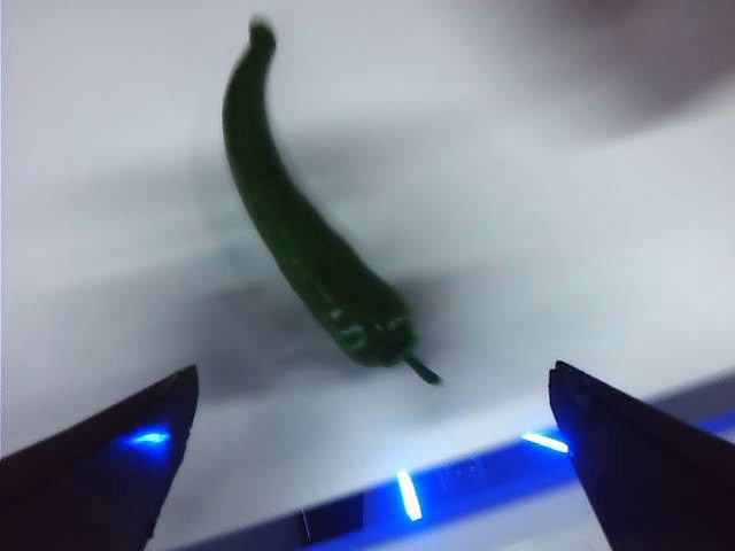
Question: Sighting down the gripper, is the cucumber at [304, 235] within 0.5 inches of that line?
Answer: no

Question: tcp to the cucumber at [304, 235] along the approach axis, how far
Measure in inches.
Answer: 3.1 inches.

